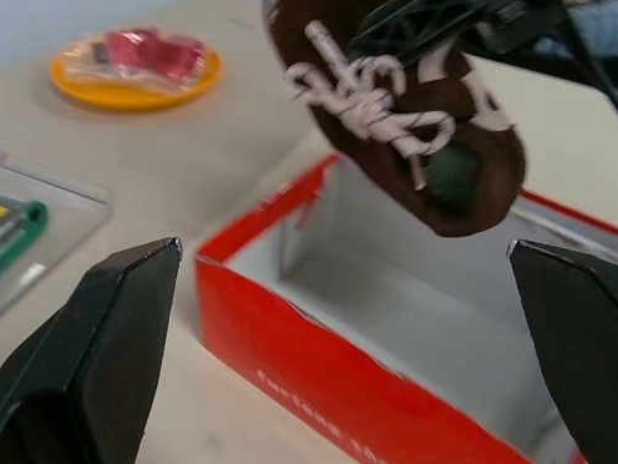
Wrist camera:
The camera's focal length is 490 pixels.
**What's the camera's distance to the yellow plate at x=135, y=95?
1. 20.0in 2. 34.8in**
1

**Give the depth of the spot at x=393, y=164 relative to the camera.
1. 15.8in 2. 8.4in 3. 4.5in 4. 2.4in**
2

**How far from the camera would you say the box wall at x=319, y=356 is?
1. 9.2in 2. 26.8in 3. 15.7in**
1

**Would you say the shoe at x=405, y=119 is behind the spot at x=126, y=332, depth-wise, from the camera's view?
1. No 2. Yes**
2

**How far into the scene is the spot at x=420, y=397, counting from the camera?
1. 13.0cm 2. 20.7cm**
2

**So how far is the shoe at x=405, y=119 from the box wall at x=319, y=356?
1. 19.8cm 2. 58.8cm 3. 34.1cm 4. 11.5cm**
4

